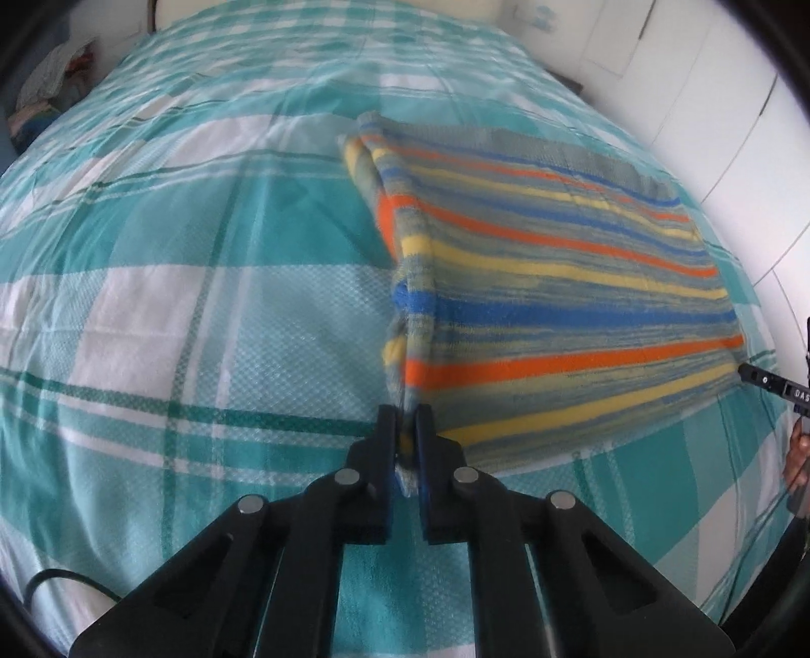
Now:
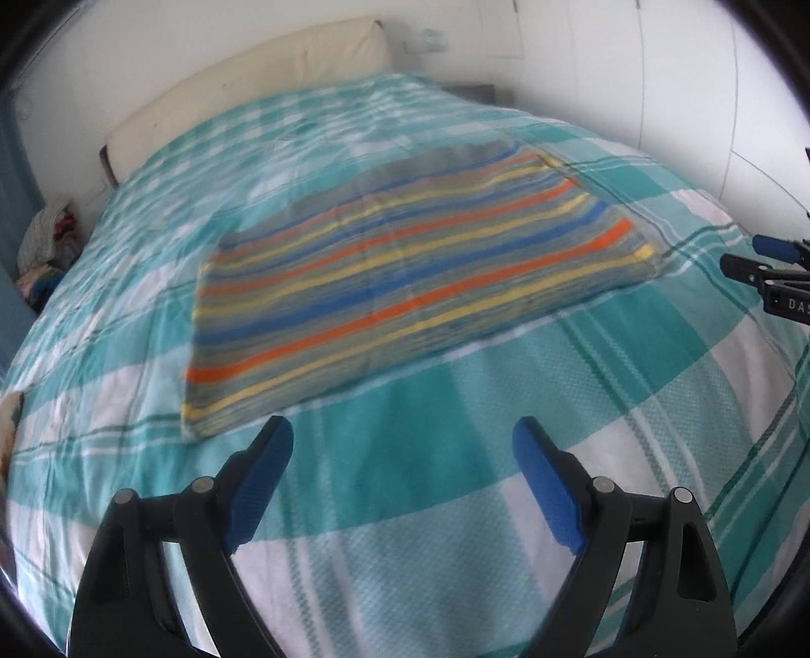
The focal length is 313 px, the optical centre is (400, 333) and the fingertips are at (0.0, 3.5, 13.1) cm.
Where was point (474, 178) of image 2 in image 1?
[654, 217]
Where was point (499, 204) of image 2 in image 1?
[682, 264]
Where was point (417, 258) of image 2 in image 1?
[656, 298]
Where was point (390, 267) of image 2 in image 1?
[642, 297]
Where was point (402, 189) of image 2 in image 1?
[612, 192]
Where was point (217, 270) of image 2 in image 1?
[406, 168]
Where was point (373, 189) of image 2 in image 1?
[582, 171]
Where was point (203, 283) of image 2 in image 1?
[397, 181]
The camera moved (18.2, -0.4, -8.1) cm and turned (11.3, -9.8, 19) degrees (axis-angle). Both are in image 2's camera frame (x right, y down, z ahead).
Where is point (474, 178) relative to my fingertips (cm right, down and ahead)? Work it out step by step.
Match in image 1: (654, 217)
Lens distortion: too large to triangulate
Depth ≈ 29.4 cm
Right of the camera ≈ 7.7 cm
Down from the camera ≈ -16.3 cm
Offset = (right, down, depth) - fingertips = (7.7, -16.3, 29.4) - (0.0, 3.5, 13.1) = (7.7, -19.8, 16.3) cm
Is that point where the fingertips would close? no
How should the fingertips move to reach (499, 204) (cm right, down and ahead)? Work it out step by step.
Match in image 1: (682, 264)
Lens distortion: too large to triangulate
Depth ≈ 25.5 cm
Right of the camera ≈ 8.9 cm
Down from the camera ≈ -11.6 cm
Offset = (right, down, depth) - fingertips = (8.9, -11.6, 25.5) - (0.0, 3.5, 13.1) = (8.9, -15.1, 12.4) cm
Is that point where the fingertips would close? no
